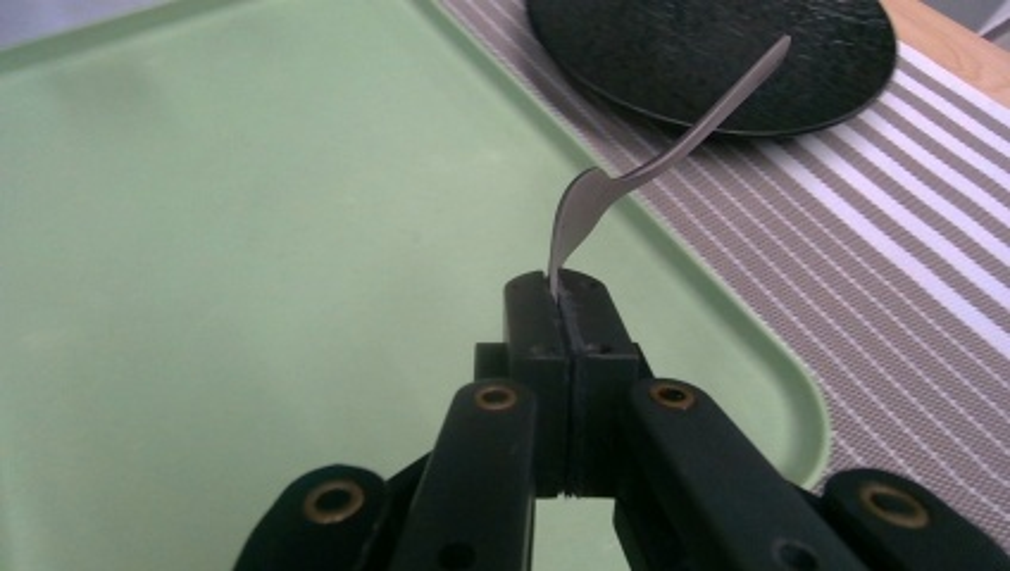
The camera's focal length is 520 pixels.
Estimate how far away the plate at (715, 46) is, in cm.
26.9
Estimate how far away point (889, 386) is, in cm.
20.4
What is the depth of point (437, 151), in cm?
25.4
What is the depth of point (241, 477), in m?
0.176
